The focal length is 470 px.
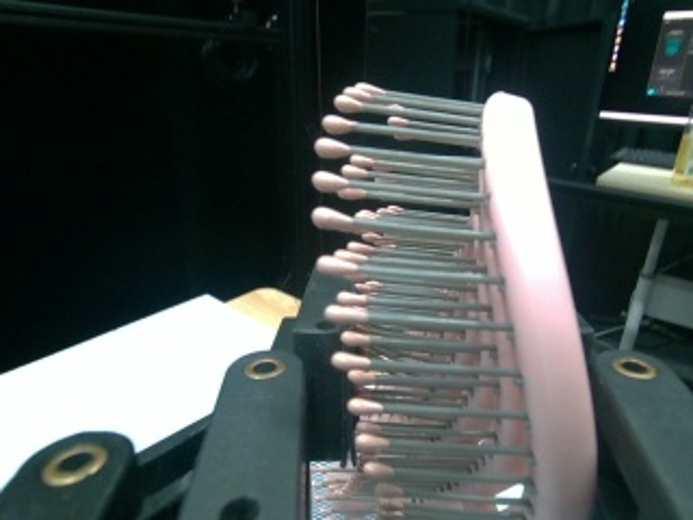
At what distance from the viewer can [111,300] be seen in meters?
1.31

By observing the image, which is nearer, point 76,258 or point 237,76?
point 76,258

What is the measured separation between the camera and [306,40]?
1299mm

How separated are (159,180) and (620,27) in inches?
52.47

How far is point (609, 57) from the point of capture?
127.8 centimetres

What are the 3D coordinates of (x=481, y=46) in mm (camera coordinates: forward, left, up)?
(1698, -500, 788)

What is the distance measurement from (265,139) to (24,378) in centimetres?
113.4

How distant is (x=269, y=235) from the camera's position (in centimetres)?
162.2

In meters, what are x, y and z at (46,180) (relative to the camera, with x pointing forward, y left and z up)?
(1.111, 0.676, 0.179)

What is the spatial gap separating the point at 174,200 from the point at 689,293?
1.55 meters

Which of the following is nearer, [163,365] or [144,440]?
[144,440]

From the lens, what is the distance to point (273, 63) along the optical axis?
138.8 cm

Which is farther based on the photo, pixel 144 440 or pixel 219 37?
pixel 219 37

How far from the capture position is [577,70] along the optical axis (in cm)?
152.0

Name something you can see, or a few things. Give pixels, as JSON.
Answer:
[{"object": "hairbrush", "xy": [527, 293]}]

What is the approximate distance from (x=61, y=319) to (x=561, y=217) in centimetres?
154.1

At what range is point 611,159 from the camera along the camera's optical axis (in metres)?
1.22

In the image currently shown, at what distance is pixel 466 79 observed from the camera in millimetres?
1717
